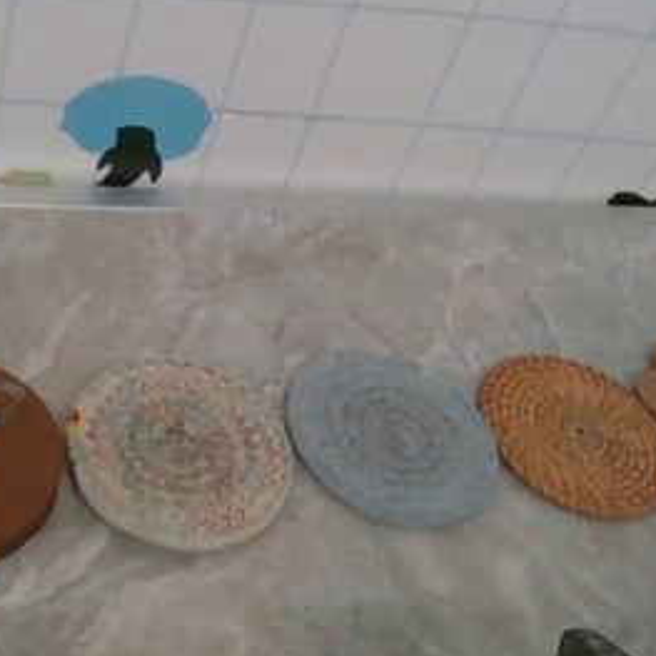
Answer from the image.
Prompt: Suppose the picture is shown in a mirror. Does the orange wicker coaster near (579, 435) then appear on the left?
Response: Yes.

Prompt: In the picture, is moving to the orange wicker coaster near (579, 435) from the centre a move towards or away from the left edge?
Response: Away from.

